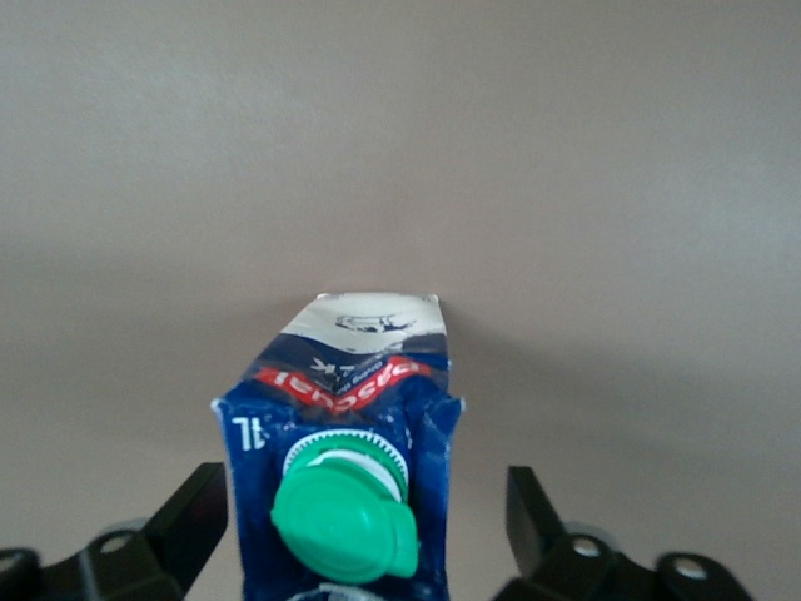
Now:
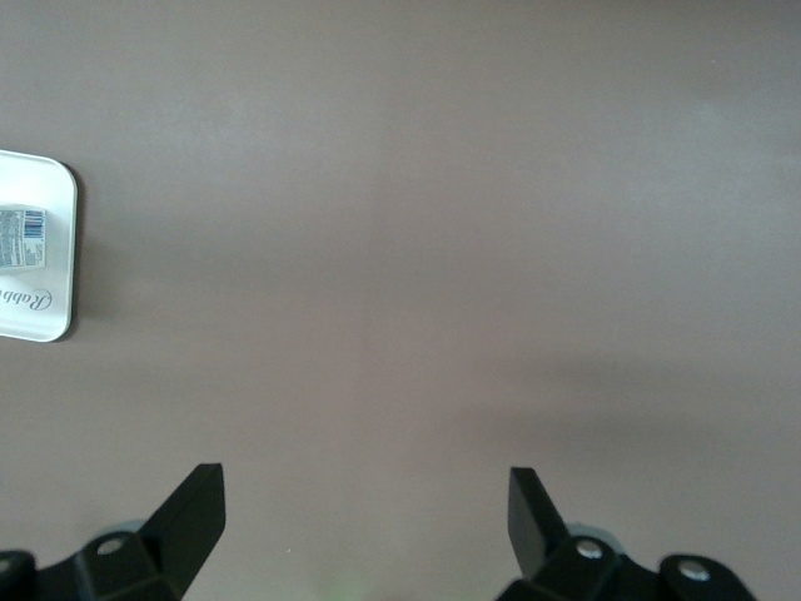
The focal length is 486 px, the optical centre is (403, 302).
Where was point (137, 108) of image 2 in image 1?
out of view
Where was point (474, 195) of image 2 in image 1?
[580, 222]
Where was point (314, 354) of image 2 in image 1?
hidden
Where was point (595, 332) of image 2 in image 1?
[769, 493]
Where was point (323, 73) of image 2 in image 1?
out of view
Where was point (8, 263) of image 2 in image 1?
out of view
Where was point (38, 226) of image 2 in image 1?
out of view
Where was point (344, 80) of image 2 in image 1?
out of view
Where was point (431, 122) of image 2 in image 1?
[512, 71]
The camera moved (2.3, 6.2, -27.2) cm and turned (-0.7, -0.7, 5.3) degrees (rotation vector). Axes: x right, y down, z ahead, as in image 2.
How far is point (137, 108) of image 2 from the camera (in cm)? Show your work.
In image 1: out of view, so can't triangulate
Depth by eye ≈ 55.2 cm
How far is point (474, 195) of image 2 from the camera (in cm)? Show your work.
In image 1: (580, 222)
Lens distortion: small
Corrected for the turn = (580, 222) rotated by (0.7, 0.7, -5.3) degrees = (579, 199)
Parallax in x = 579 − 474 = 105 px
Pixels from centre = 579 − 403 = 176 px
Depth = (focal length × move right − pixels from centre × move ahead) / parallax = (486 × 2.3 − 176 × (-27.2)) / 105 = (1117.8 − (-4787.2)) / 105 = 5905 / 105 = 56.2 cm
